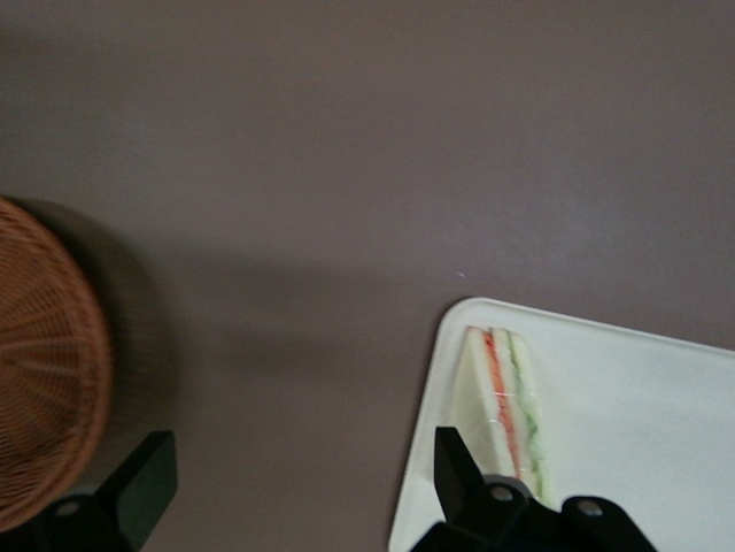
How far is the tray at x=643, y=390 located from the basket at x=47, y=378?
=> 51.5 cm.
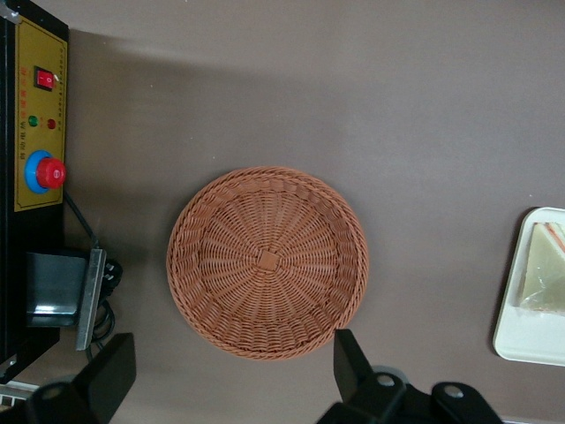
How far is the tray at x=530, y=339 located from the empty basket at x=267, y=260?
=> 47.2 cm.
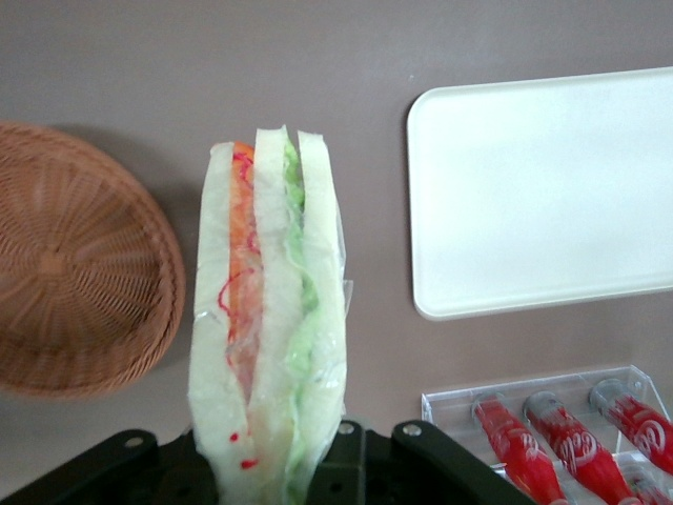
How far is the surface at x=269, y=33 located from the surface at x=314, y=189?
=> 36.3 cm.
